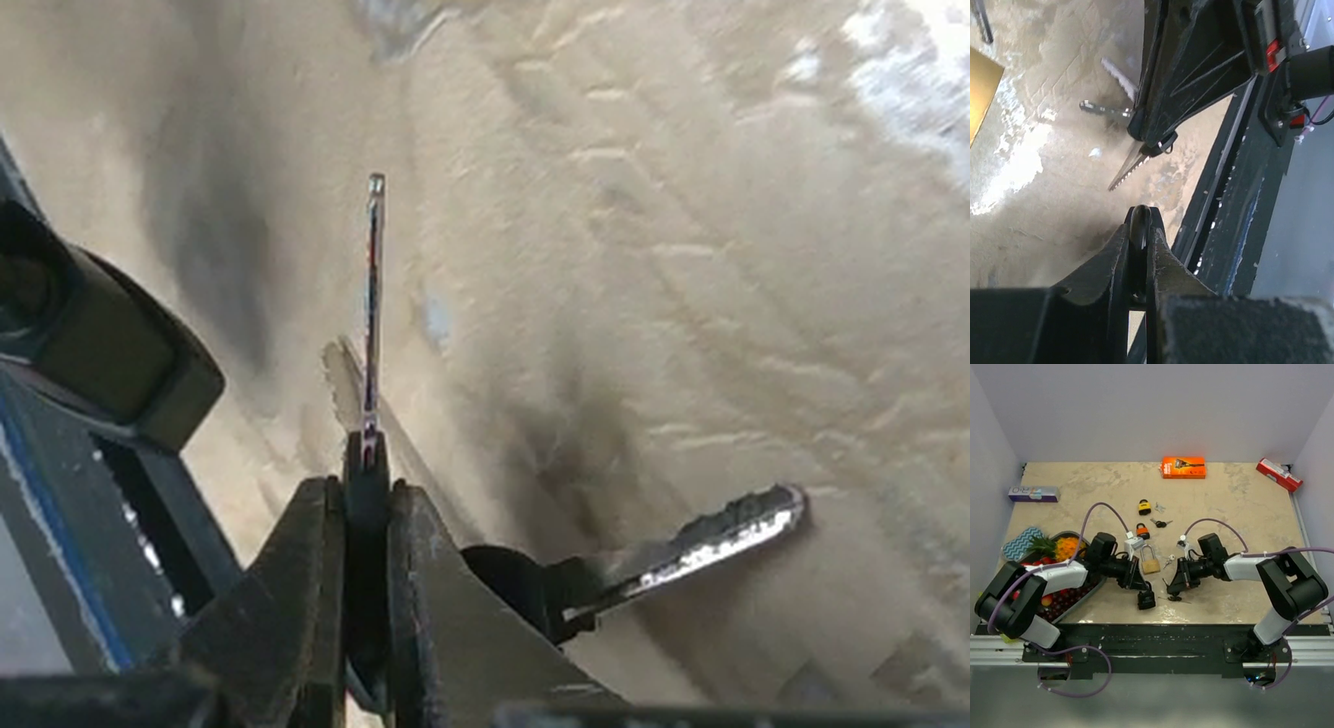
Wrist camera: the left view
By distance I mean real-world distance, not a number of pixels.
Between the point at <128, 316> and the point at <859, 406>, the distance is 113 mm.
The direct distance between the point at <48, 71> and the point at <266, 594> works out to 203 mm.
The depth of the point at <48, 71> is 251 mm.
